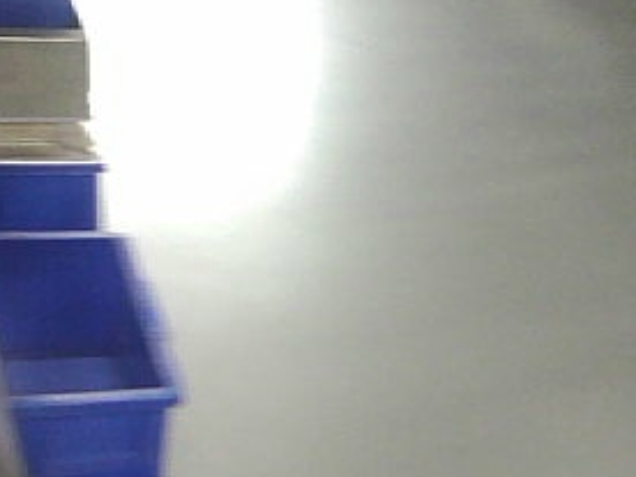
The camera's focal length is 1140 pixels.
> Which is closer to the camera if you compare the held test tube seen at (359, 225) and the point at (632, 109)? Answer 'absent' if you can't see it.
absent
